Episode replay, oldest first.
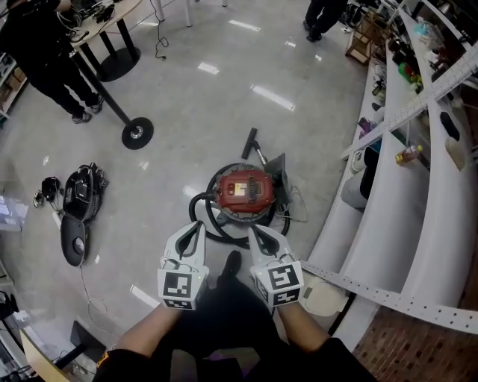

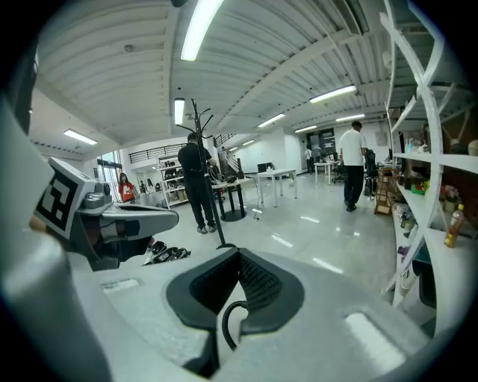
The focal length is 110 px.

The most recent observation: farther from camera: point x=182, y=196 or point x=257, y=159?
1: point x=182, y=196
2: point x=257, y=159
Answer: 2
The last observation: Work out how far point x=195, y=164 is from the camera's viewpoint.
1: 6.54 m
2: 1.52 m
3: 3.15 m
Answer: 2
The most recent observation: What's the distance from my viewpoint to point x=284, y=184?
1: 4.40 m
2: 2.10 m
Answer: 1
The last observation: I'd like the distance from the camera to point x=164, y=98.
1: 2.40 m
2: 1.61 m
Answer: 2
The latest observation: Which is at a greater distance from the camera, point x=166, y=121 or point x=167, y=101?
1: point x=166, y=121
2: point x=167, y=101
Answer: 1
